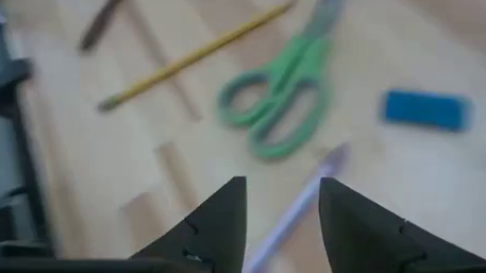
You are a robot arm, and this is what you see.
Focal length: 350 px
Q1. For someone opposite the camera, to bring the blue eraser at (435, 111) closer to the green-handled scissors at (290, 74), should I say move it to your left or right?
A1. right

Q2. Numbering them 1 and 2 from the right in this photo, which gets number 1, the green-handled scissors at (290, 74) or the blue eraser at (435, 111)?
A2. the blue eraser

